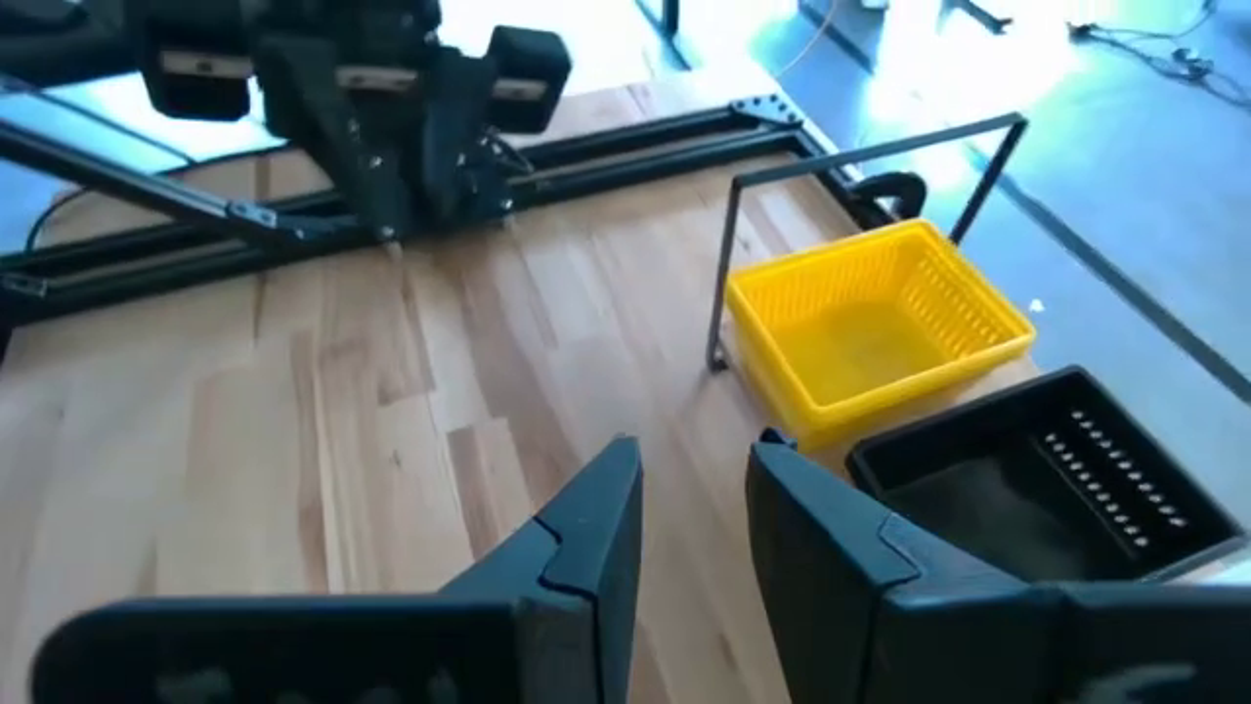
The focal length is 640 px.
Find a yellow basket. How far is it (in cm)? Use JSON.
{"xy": [874, 321], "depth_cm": 49.0}
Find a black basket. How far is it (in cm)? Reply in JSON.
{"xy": [1031, 476], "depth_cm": 43.0}
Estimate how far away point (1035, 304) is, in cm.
172.5
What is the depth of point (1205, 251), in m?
1.868
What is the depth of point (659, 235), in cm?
59.7
